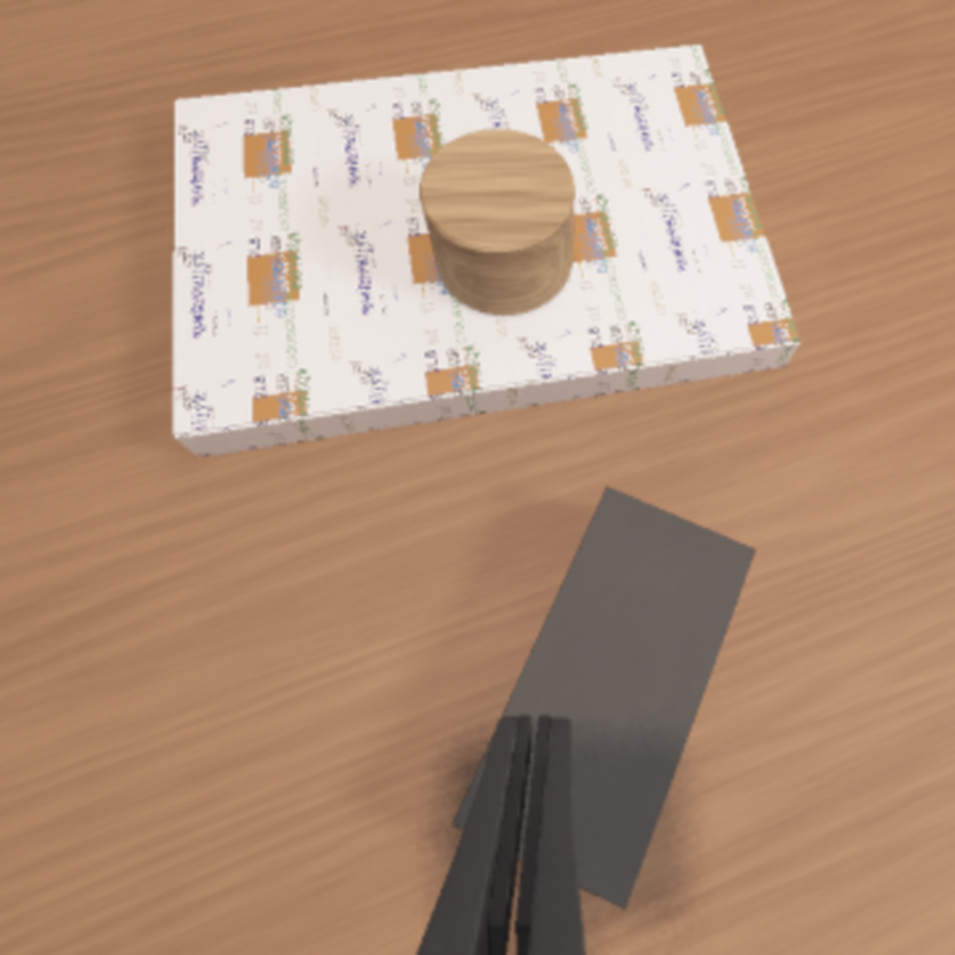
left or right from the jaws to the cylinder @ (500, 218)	Left.
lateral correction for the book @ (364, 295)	Left.
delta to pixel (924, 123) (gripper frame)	Right: 16 centimetres, up: 15 centimetres and forward: 24 centimetres.
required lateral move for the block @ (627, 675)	Right.
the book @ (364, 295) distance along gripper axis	15 centimetres.
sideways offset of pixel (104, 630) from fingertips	Left: 14 centimetres.
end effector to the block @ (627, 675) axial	8 centimetres.
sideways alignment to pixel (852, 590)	Right: 10 centimetres.
